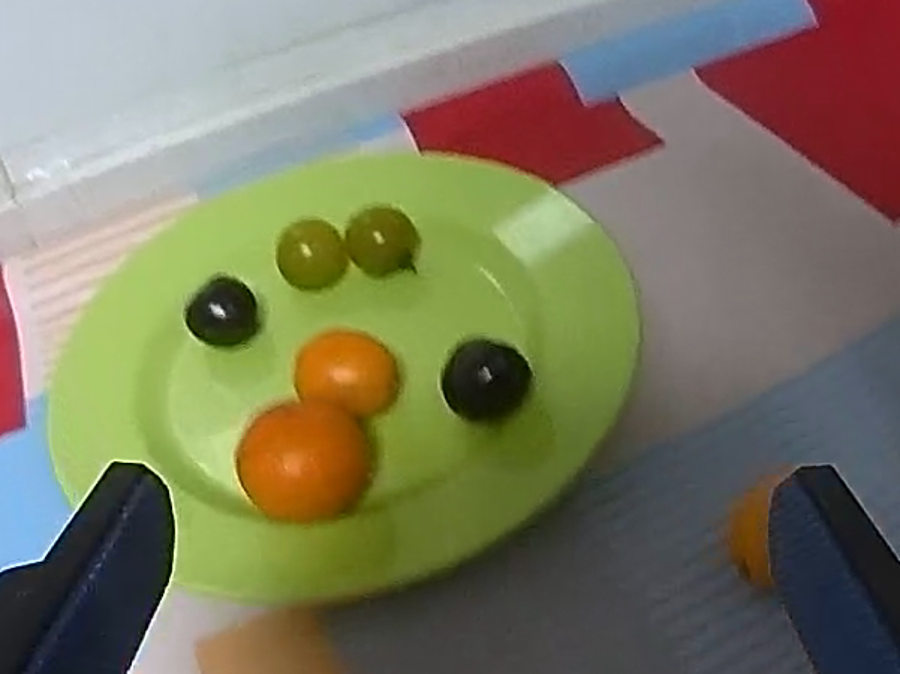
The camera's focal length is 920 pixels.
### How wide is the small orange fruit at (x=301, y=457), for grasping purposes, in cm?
4.2 centimetres

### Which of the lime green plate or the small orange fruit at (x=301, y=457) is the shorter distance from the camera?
The small orange fruit

